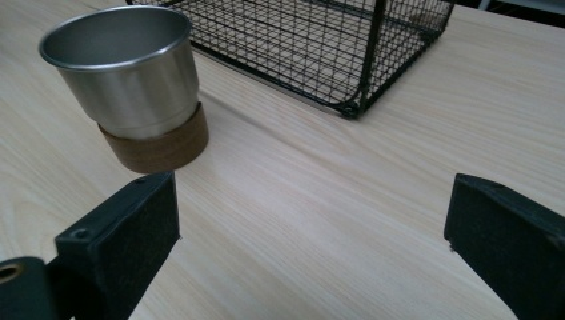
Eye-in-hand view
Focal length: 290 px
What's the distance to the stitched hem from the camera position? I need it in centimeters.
not visible
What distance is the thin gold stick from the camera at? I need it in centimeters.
not found
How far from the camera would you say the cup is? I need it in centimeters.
14.6 cm
